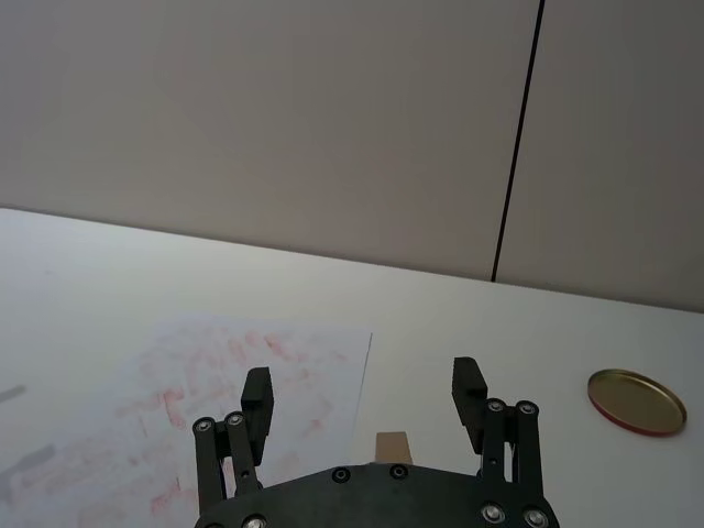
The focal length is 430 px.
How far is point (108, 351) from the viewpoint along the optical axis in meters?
0.378

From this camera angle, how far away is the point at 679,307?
1.473 ft

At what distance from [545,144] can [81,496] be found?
0.460 metres

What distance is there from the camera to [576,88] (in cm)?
38.4

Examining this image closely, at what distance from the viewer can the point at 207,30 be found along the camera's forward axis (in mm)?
451

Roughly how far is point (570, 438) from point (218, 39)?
49.0cm

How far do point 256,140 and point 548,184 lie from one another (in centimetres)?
31.8

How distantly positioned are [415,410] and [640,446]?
159 mm

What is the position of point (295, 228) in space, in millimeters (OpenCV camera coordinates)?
(-68, -45, 537)

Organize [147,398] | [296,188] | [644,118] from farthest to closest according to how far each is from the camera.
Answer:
[296,188]
[644,118]
[147,398]

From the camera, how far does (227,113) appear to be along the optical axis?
49.0 centimetres

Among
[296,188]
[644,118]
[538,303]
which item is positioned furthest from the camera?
[296,188]

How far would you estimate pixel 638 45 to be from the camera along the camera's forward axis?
357 mm

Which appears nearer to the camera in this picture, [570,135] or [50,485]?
[50,485]

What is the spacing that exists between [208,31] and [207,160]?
5.58 inches

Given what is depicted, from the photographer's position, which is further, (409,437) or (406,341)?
(406,341)

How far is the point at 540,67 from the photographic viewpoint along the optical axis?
0.385 metres

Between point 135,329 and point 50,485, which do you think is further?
point 135,329

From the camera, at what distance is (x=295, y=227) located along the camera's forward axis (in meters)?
0.536

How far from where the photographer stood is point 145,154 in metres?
0.547

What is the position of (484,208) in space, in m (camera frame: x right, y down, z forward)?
(0.143, -0.059, 0.460)

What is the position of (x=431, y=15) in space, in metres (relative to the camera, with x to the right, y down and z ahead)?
(0.074, -0.225, 0.390)

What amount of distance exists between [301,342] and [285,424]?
0.092 meters
